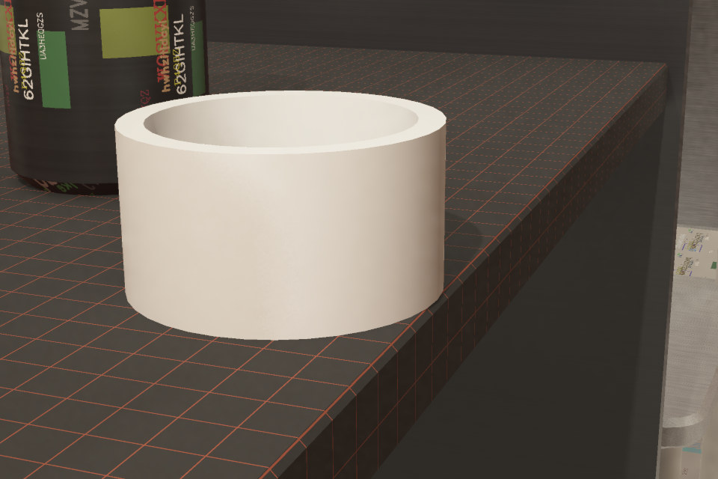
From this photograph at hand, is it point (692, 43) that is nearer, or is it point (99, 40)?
point (99, 40)

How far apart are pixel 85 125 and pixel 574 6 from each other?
1.377 ft

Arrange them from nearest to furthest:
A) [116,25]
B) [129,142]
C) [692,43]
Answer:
[129,142]
[116,25]
[692,43]

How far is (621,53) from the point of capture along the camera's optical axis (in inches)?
30.10

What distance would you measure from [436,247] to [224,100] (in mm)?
85

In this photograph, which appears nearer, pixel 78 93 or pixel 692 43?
pixel 78 93

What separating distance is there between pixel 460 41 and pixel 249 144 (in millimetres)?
447

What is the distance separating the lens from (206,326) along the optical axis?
1.019 ft

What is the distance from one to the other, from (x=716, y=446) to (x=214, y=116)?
1.204m

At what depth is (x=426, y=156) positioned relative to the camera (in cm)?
31.7

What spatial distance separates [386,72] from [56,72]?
0.321 metres

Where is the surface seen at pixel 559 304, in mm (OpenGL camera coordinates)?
(136, -44, -825)

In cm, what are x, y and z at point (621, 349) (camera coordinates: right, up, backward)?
(17.6, -7.4, -81.8)

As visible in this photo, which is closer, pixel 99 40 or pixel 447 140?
pixel 99 40

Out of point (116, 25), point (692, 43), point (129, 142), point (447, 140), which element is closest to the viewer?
point (129, 142)

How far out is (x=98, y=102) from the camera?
43.3cm

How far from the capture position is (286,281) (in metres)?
0.303

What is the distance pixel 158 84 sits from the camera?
1.444 ft

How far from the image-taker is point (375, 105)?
364 mm

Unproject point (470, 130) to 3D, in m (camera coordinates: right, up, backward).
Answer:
(0.051, 0.050, -0.559)

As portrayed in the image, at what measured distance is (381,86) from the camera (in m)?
0.678

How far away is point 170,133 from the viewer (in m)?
0.356

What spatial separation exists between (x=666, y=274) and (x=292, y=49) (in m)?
0.291
